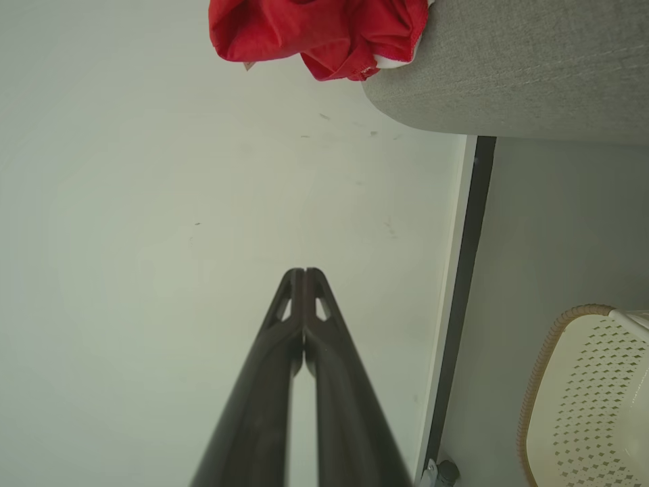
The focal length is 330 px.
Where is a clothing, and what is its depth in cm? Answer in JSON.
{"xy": [318, 30], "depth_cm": 21.7}
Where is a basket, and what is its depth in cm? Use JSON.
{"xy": [627, 399], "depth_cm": 43.0}
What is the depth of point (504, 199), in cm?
63.0
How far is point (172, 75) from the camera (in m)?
0.513
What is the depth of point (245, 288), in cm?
69.5
